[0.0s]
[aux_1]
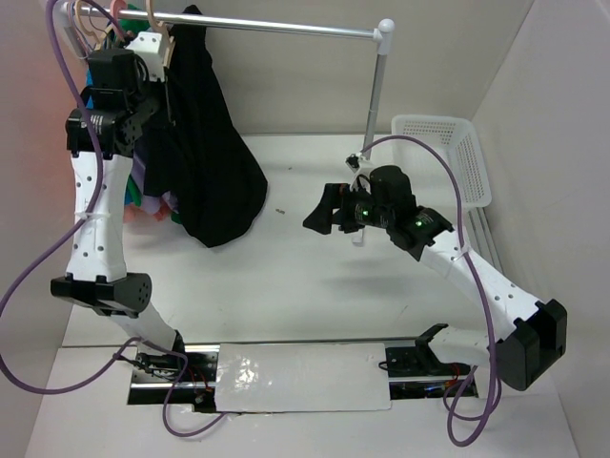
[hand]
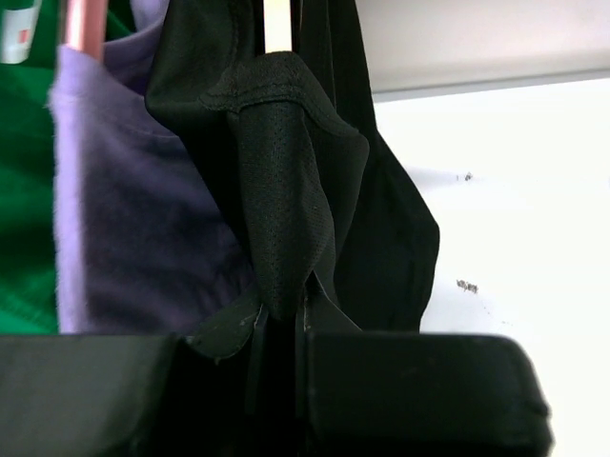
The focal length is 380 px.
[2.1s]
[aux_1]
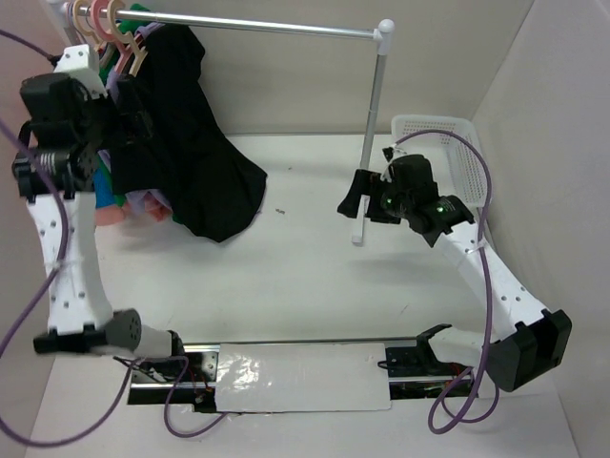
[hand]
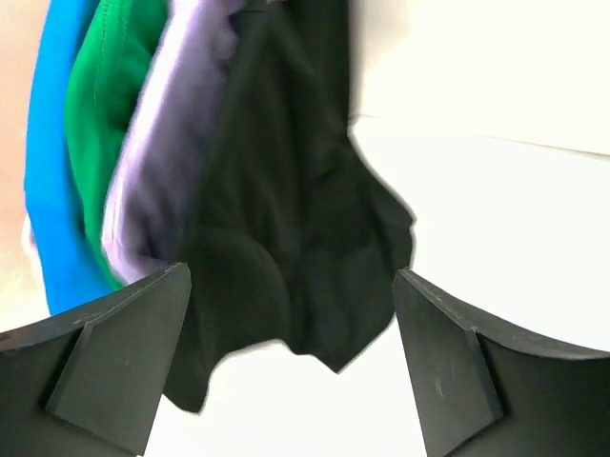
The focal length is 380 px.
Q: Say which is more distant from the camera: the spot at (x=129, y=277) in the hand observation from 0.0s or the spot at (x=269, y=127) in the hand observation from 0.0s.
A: The spot at (x=129, y=277) in the hand observation from 0.0s
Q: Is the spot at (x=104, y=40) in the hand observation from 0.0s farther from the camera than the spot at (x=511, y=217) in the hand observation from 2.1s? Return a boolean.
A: False
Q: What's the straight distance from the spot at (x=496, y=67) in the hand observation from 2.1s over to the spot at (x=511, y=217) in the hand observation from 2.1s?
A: 265 mm
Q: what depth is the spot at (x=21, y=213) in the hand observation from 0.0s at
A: 162 mm
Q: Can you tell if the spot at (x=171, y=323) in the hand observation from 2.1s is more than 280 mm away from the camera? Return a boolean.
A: False
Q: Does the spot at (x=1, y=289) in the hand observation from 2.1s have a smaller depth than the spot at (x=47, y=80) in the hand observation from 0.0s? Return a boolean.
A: False
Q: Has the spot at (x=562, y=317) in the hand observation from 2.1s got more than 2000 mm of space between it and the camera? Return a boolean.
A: False
